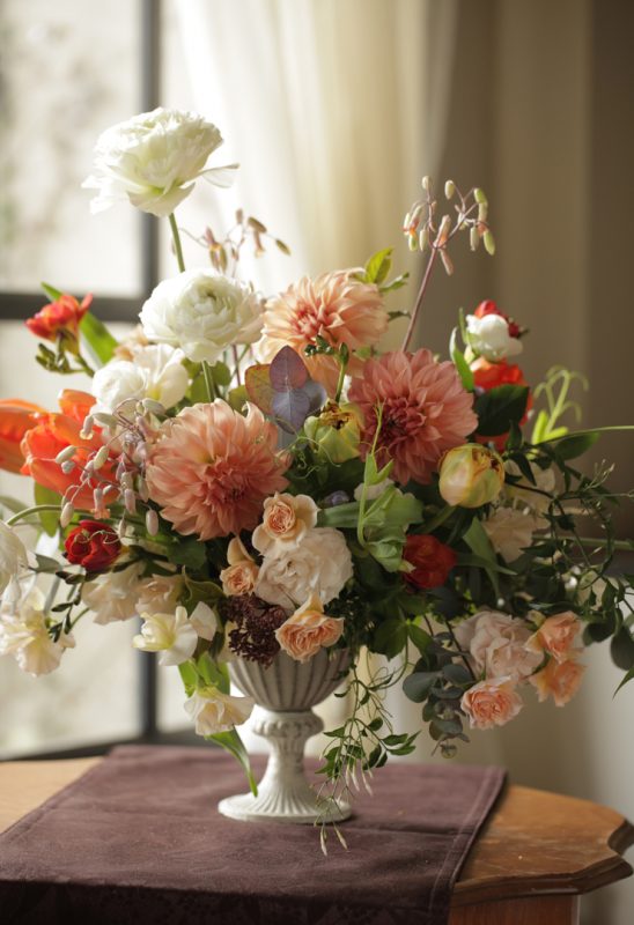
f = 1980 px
- What depth would a depth sensor at the camera report for the white ranunculus at (155,161)?
[A] 142 cm
[B] 220 cm
- [A] 142 cm
- What depth would a depth sensor at the camera report for the white urn vase?
[A] 158 cm
[B] 388 cm
[C] 247 cm
- [A] 158 cm
- What depth would a depth sensor at the camera report for the vase pedestal foot?
[A] 159 cm
[B] 683 cm
[C] 329 cm
- [A] 159 cm
- What depth would a depth sensor at the camera report for the red-orange flower at (57,442)?
[A] 145 cm
[B] 236 cm
- [A] 145 cm
- What depth would a depth sensor at the camera report for the pink dahlia bloom at (215,470)?
[A] 66 cm
[B] 15 cm
[C] 32 cm
[D] 138 cm
- [D] 138 cm
